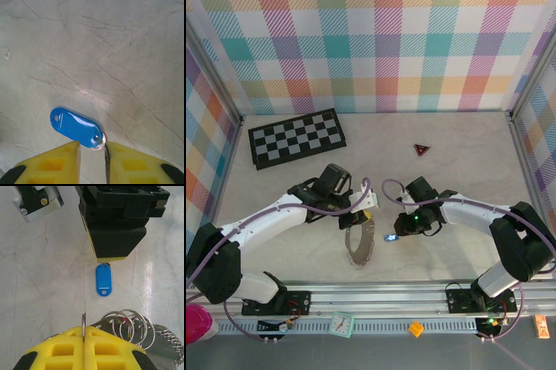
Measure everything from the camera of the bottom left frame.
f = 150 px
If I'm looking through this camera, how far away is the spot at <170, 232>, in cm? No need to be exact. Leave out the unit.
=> 25
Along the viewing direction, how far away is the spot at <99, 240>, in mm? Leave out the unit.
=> 146
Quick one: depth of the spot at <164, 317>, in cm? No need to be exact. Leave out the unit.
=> 22
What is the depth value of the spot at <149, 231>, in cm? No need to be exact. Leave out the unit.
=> 25
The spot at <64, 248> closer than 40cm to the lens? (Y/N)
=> Y
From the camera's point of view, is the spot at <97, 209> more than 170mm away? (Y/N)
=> N
